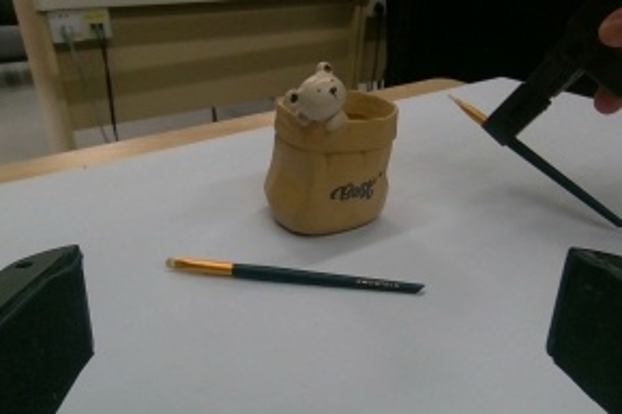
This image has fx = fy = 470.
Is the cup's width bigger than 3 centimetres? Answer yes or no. yes
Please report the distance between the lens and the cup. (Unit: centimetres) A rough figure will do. 28 centimetres
